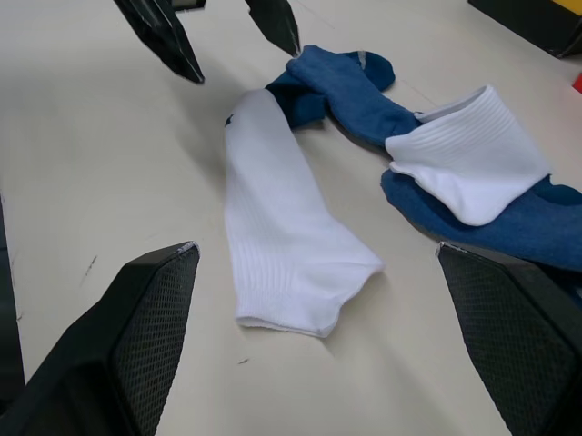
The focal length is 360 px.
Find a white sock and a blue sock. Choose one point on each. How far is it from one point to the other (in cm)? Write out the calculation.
White sock: at (469, 156), depth ~ 26.7 cm
Blue sock: at (538, 229), depth ~ 23.9 cm
Difference across the image ~ 6.4 cm
Depth difference = 26.7 - 23.9 = 2.8 cm
Distance = sqrt(difference across the image**2 + depth difference**2) = sqrt(6.4**2 + 2.8**2) = 7.0 cm
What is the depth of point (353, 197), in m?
0.272
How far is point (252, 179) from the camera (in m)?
0.271
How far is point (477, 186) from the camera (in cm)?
26.6
